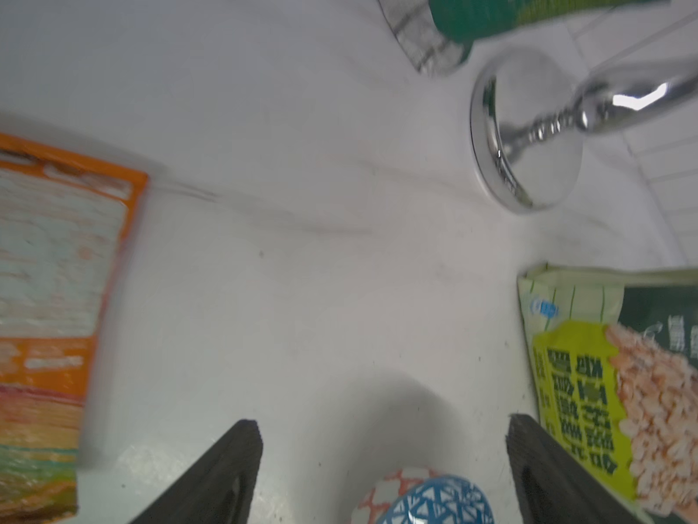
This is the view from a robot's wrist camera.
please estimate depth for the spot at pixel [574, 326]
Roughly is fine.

roughly 0.26 m

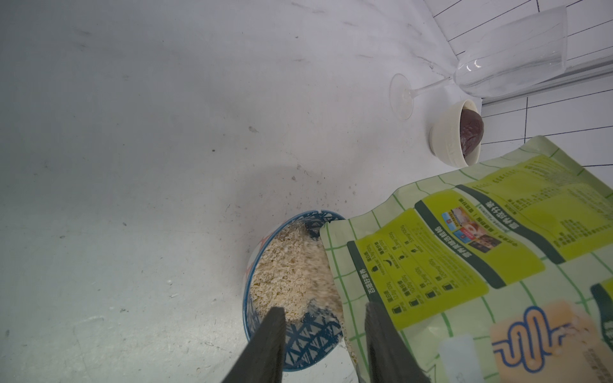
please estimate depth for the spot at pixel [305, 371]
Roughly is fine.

roughly 0.24 m

